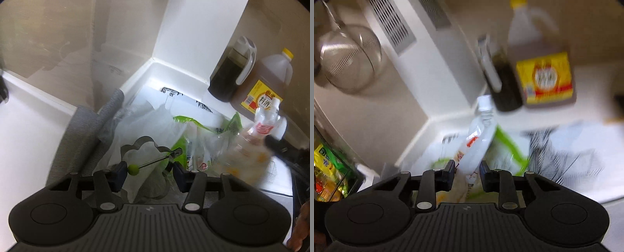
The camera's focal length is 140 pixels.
the point at (x=479, y=95) rearward offset from the point at (x=525, y=53) = 141 millimetres.
the point at (x=457, y=48) vs the point at (x=346, y=156) nearer camera = The point at (x=457, y=48).
measured depth of the point at (x=504, y=154) = 221 millimetres.
the point at (x=418, y=167) camera range = 340 millimetres.
the point at (x=504, y=56) z-depth = 291 millimetres.
